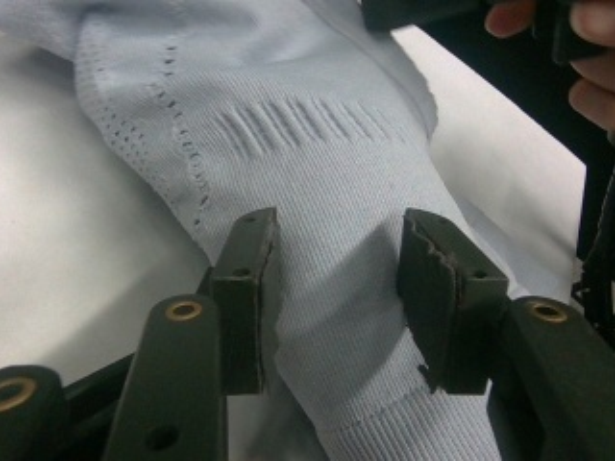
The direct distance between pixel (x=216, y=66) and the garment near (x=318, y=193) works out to 59 millimetres.
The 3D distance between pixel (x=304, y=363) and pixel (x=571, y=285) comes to 222 millimetres.
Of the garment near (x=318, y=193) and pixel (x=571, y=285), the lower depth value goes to the garment near (x=318, y=193).
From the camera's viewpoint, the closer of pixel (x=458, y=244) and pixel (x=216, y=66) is pixel (x=458, y=244).
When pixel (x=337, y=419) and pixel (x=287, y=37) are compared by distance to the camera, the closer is pixel (x=337, y=419).
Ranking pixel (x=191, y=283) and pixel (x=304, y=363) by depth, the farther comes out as pixel (x=191, y=283).
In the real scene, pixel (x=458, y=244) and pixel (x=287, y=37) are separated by 102 millimetres, point to point.
